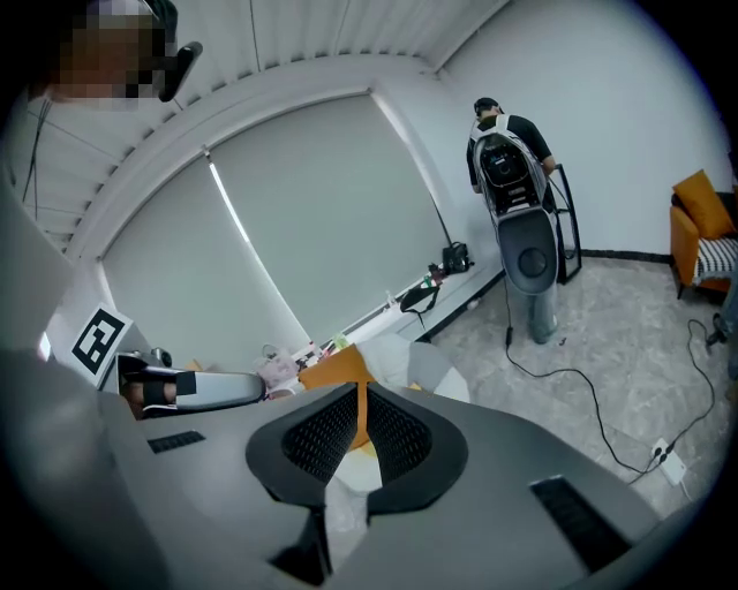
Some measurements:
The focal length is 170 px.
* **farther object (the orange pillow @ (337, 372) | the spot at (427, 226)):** The spot at (427, 226).
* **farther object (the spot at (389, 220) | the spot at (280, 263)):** The spot at (389, 220).
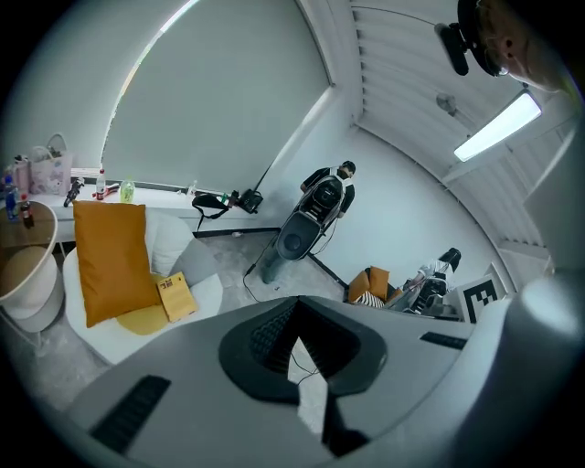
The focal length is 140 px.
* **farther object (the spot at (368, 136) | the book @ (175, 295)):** The spot at (368, 136).
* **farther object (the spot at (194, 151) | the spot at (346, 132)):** The spot at (346, 132).
